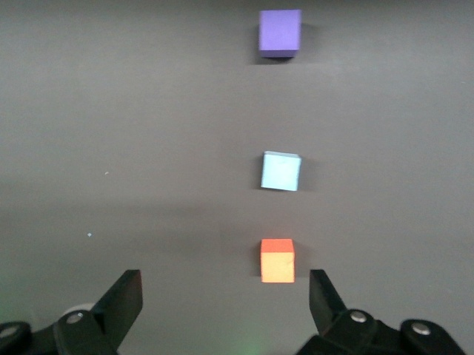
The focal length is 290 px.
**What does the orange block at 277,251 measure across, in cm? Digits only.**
6.1

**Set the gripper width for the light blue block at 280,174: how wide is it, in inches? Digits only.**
2.5

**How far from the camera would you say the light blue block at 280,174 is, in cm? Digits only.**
51.1

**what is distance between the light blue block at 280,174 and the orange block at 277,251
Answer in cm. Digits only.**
14.7

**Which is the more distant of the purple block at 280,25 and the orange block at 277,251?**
orange block

